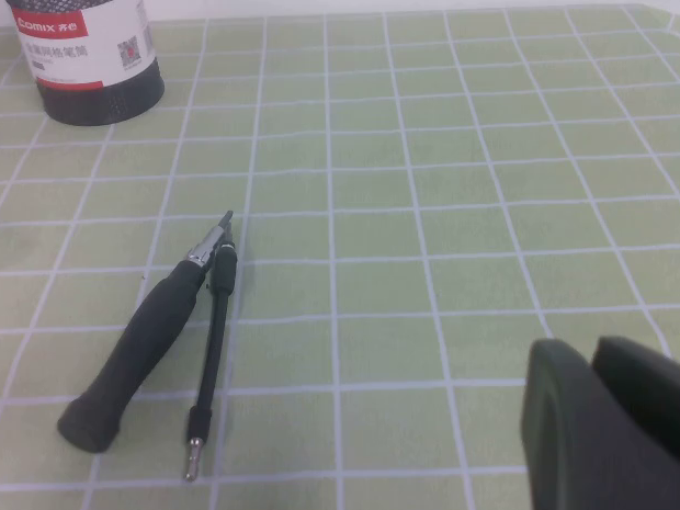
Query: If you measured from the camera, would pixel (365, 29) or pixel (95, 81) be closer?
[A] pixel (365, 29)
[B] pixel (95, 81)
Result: B
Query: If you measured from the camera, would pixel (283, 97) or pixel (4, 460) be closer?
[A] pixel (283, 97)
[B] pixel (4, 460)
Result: B
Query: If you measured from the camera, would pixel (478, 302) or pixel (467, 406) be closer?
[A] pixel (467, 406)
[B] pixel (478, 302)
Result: A
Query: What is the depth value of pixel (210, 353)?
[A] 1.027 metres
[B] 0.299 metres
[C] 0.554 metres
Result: B
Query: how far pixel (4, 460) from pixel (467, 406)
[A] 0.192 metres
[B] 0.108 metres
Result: A
